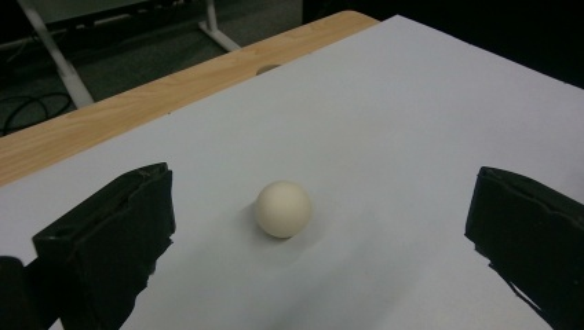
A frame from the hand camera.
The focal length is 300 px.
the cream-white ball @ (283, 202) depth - 0.196 m.
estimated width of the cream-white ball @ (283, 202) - 0.037 m.
